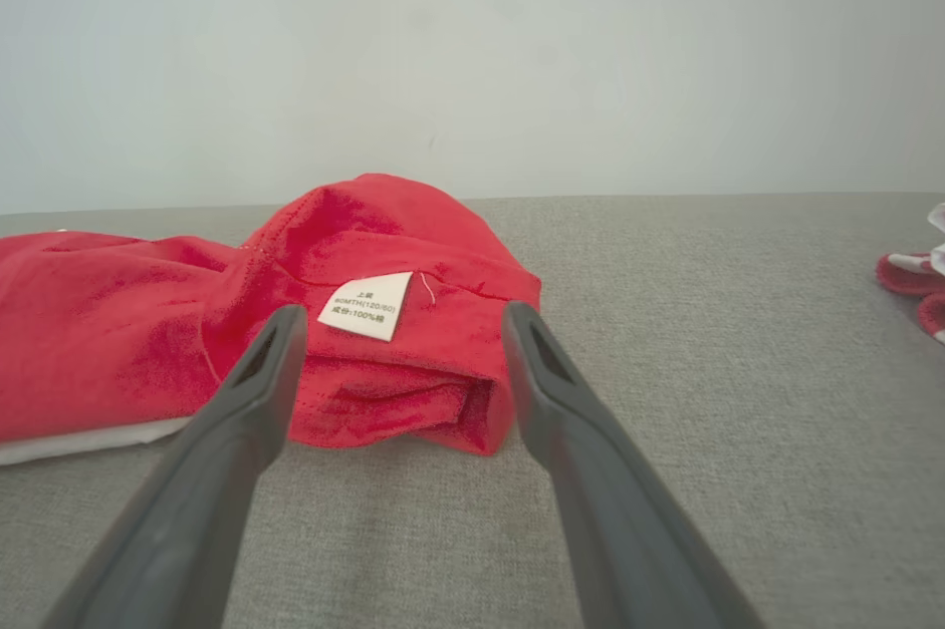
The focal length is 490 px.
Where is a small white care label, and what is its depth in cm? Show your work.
Location: (367, 305)
Edges: (337, 289), (401, 308)
Size in the image = √((401 − 337)² + (308 − 289)²) = 67 px
Real size ≈ 2.5 cm
Distance = focal length × real size ÷ size in the image = 490 × 2.5 ÷ 67 = 18.3 cm
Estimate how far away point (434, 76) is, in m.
0.510
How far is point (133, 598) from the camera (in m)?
0.053
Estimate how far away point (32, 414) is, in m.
0.183
